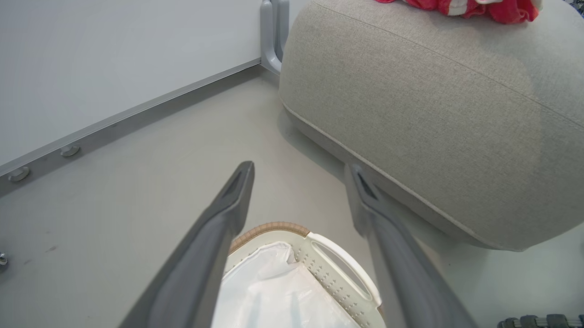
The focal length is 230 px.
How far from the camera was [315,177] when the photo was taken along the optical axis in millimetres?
539

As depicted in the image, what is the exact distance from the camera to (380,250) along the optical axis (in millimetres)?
72

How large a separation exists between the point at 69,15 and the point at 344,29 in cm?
44.8

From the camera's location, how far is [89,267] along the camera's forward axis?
14.69 inches

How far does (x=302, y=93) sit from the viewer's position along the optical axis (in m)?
0.45

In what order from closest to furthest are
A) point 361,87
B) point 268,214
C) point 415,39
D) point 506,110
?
1. point 506,110
2. point 415,39
3. point 361,87
4. point 268,214

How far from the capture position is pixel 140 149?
53.3cm

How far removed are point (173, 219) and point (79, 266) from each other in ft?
0.54

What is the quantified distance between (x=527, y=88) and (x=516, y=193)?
5.42 inches

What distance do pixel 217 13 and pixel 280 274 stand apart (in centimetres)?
58.4

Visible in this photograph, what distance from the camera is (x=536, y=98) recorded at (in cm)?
25.1

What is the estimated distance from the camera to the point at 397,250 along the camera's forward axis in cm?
6.8

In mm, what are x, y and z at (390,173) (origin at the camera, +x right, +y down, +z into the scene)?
(182, 18, 409)

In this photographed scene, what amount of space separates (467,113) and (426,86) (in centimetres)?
6.4

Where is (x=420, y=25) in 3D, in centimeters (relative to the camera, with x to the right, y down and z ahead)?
(18.5, -20.0, 30.6)

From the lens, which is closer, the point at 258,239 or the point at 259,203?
the point at 258,239

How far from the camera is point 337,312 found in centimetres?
31.8

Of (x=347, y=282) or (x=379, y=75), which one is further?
(x=379, y=75)

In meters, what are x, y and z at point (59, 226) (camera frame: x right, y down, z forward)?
(-0.442, 0.120, 0.405)

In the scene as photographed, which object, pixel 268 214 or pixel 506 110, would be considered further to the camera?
pixel 268 214

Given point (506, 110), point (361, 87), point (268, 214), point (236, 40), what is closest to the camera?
point (506, 110)

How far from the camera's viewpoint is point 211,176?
511 millimetres

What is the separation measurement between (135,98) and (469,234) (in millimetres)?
727
